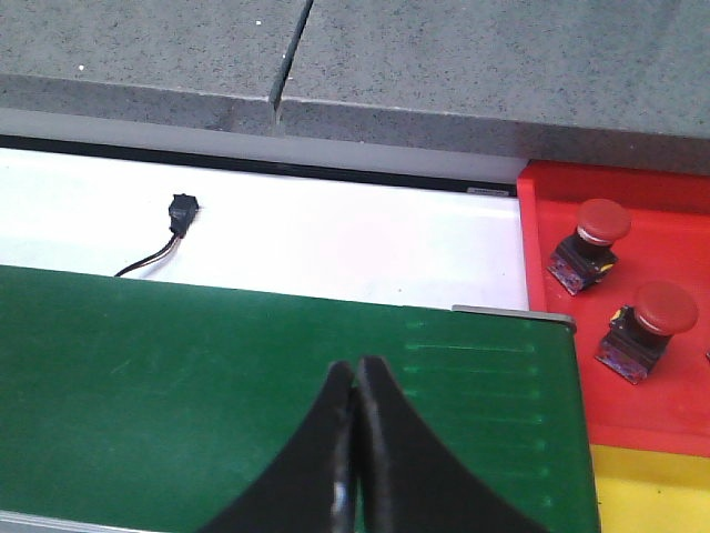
(1) Based on the photo, which is farther from the gripper's fingertips: the red tray at pixel (x=661, y=413) or the red button at pixel (x=663, y=308)?
Solution: red tray
(2) Where is the yellow tray at pixel (x=649, y=491) vertically in the frame compared to the glossy green conveyor belt at pixel (x=151, y=396), up or down?
Solution: down
(3) Does a forward move of 0.09 m leave the gripper's fingertips short of the glossy green conveyor belt at pixel (x=151, y=396)?
Solution: Yes.
